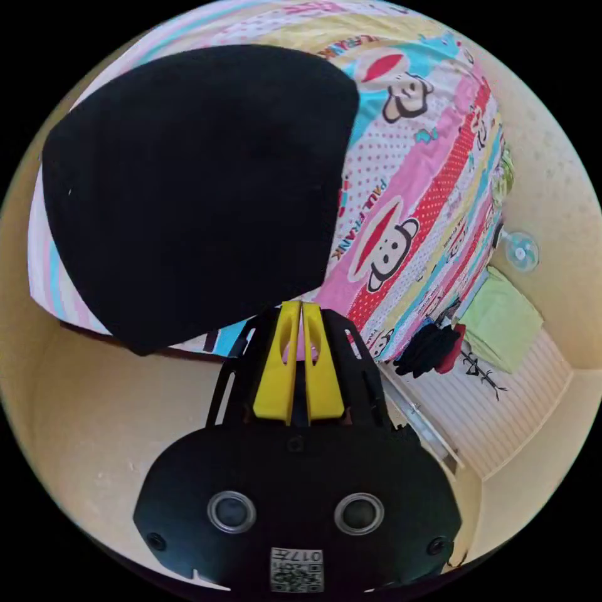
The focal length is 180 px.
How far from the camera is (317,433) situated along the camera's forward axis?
0.163 ft

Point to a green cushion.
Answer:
(502, 319)

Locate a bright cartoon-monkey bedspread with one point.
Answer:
(414, 188)

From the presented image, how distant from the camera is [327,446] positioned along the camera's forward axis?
0.045m

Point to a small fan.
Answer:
(521, 253)
